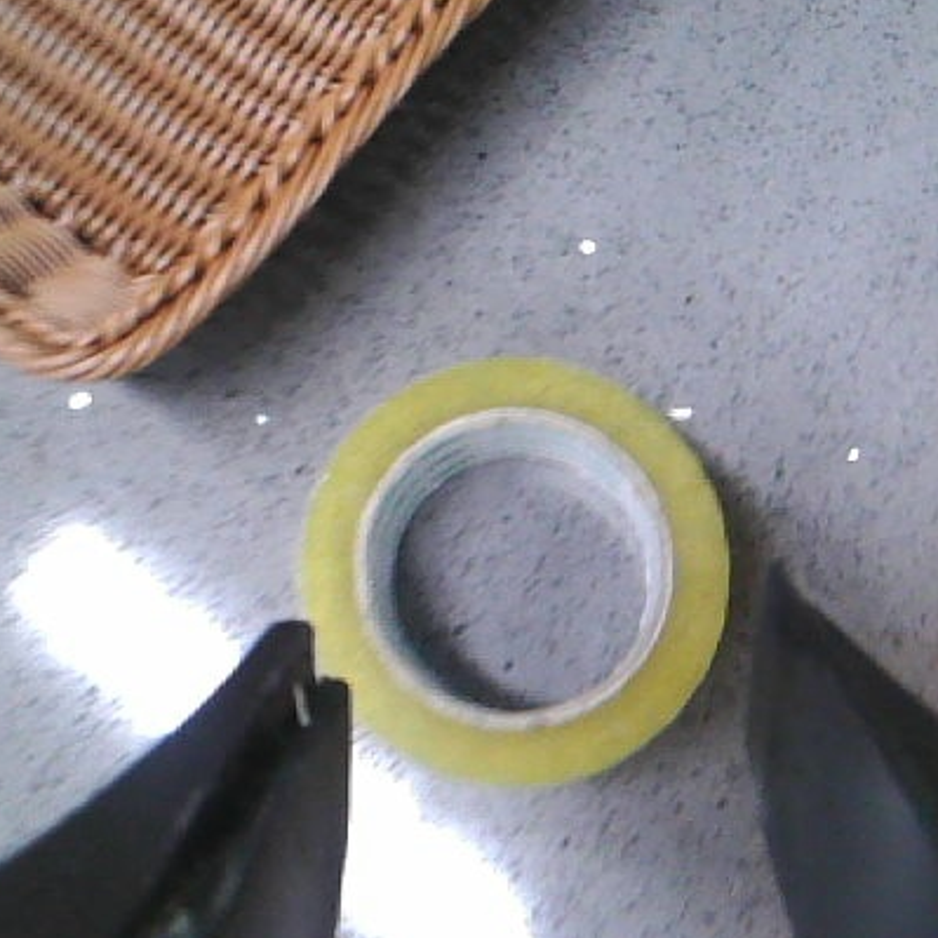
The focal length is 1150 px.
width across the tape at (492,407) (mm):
109
